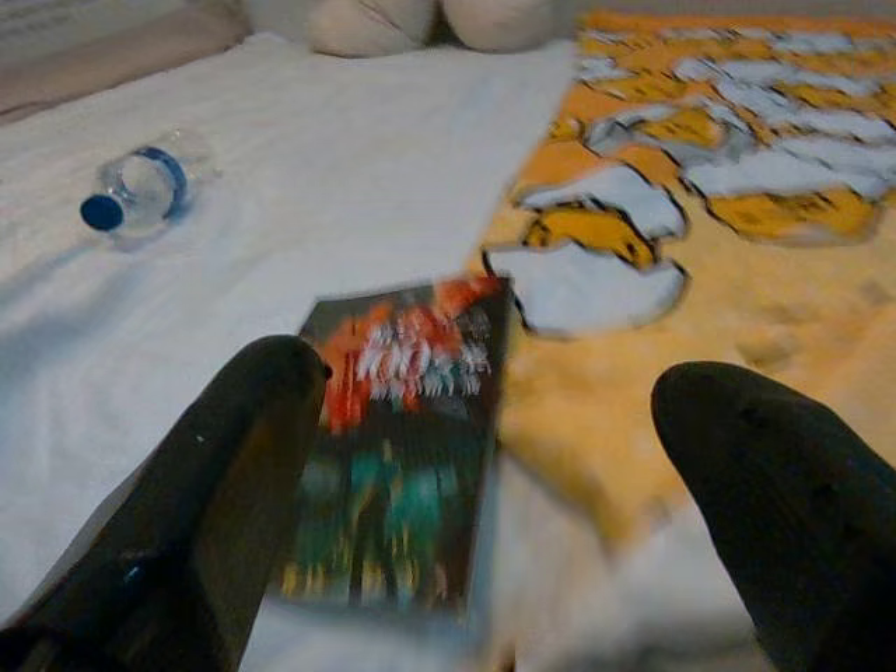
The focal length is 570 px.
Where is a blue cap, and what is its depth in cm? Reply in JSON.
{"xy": [101, 210], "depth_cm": 46.1}
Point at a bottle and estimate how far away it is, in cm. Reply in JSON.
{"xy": [144, 188], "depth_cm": 49.5}
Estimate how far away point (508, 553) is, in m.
0.243
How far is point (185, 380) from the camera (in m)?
0.345
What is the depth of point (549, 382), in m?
0.291
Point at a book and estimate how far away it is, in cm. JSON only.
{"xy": [396, 469], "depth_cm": 26.7}
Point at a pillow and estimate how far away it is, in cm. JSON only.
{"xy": [343, 27], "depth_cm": 105.5}
